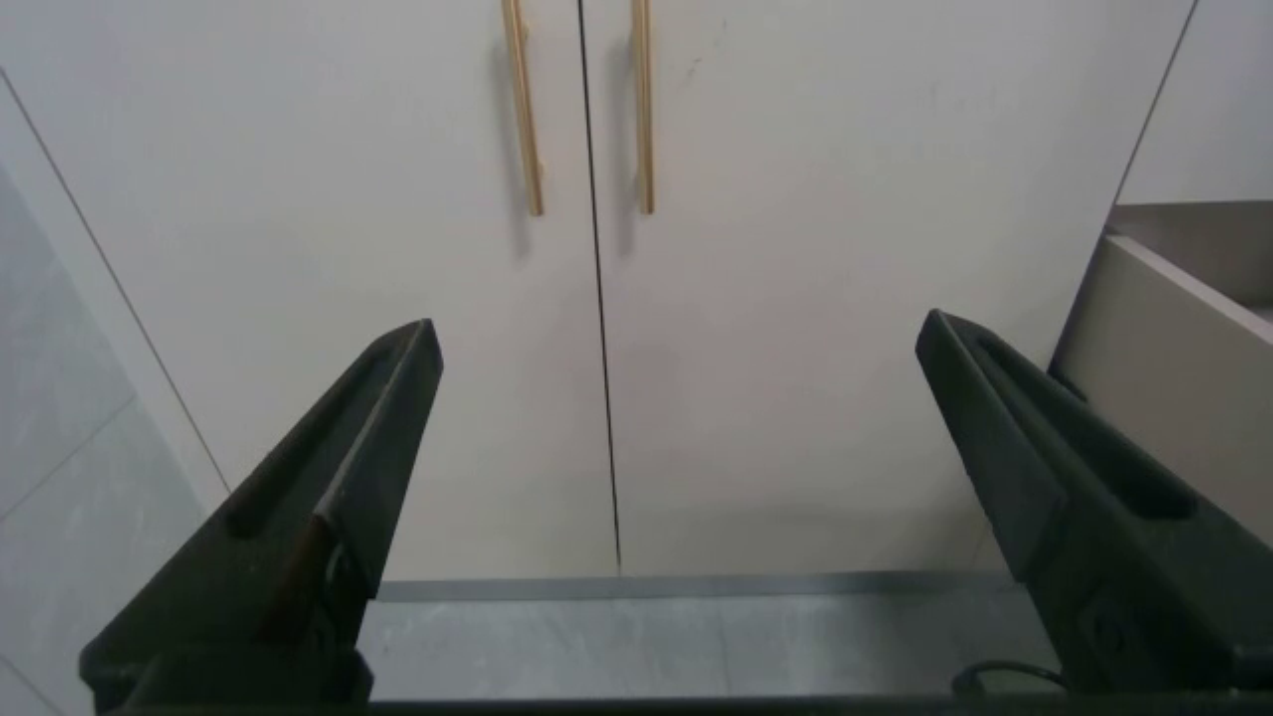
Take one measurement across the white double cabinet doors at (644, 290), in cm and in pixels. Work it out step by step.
True size ≈ 75.6 cm
Opposite edges: (124, 290), (1075, 290)
Size in pixels = 1075 - 124 = 951 px
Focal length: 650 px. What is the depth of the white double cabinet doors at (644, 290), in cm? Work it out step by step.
Depth = focal length * true size / size in pixels = 650 * 75.6 / 951 = 51.7 cm
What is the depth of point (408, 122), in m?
0.429
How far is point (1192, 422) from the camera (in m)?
0.427
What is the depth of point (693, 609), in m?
0.806
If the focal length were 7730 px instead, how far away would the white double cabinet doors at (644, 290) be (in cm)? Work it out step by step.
Depth = focal length * true size / size in pixels = 7730 * 75.6 / 951 = 614.5 cm
